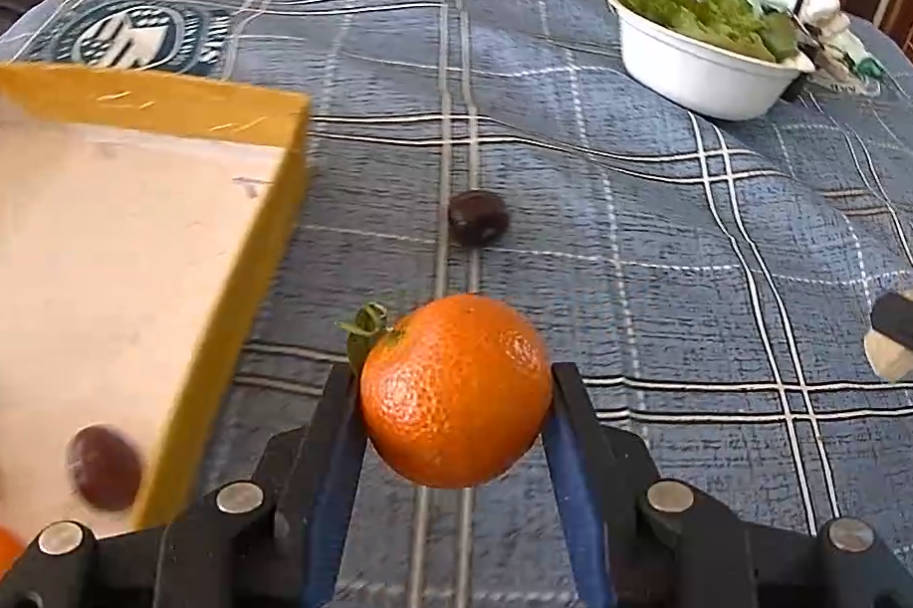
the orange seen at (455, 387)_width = 3.5 centimetres
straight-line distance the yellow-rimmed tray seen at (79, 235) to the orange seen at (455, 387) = 23.3 centimetres
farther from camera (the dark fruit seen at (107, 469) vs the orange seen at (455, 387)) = the dark fruit
